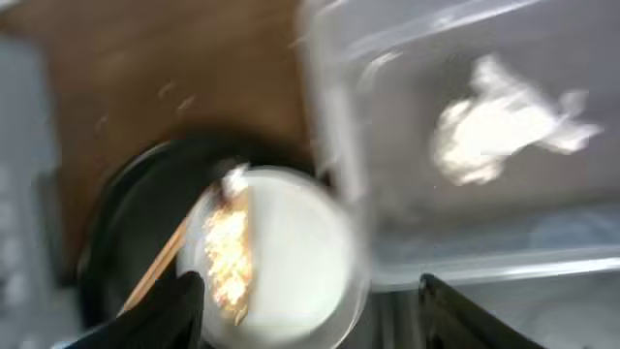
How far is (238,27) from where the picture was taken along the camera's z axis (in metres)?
0.326

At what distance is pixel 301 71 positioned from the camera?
1.004 feet

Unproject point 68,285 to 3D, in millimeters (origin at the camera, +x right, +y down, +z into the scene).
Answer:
(-294, 138, 383)

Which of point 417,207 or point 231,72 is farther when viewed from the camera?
point 231,72

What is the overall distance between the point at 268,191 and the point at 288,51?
0.139m

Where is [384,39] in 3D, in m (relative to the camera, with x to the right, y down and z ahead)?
(0.068, -0.119, 0.279)

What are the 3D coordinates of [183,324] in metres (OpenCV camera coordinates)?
(-0.032, 0.040, 0.082)

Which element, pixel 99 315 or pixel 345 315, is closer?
pixel 345 315

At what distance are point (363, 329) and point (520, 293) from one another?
0.133 m

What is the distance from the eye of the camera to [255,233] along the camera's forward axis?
315 millimetres

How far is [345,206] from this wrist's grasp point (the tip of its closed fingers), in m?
0.184

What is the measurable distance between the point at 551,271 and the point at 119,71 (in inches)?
18.86

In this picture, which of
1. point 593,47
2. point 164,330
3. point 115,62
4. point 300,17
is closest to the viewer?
point 164,330

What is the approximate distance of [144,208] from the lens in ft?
1.181

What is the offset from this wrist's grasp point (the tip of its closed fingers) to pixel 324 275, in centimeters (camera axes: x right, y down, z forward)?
(1.6, 6.1, 19.9)

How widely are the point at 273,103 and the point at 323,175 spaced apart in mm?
89

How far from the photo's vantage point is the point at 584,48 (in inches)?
9.34

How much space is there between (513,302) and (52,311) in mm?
479

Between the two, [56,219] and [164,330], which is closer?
[164,330]

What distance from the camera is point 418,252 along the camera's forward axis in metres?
0.273

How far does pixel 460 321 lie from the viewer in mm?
68

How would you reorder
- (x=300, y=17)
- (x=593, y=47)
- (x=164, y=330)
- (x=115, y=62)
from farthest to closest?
(x=115, y=62) → (x=300, y=17) → (x=593, y=47) → (x=164, y=330)

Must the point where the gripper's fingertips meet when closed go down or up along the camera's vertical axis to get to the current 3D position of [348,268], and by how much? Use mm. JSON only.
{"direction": "down", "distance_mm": 50}

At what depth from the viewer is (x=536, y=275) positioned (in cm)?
24.8

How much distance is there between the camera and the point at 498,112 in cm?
22.8

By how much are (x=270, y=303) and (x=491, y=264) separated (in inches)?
8.00

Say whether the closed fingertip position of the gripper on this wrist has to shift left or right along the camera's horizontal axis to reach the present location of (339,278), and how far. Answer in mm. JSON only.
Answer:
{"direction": "right", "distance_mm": 30}
